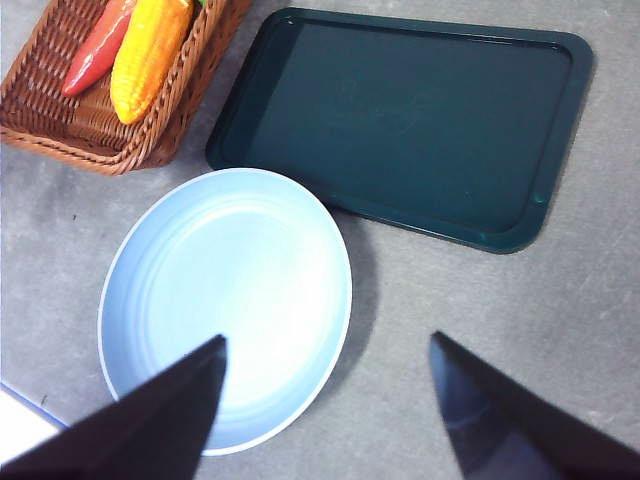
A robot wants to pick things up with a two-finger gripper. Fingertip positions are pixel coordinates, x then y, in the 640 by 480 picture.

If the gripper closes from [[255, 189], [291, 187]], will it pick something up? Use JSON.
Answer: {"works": false, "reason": "too_narrow"}

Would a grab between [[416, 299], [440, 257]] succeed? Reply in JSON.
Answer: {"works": false, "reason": "misses"}

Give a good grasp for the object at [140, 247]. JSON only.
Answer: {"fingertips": [[266, 207], [280, 168]]}

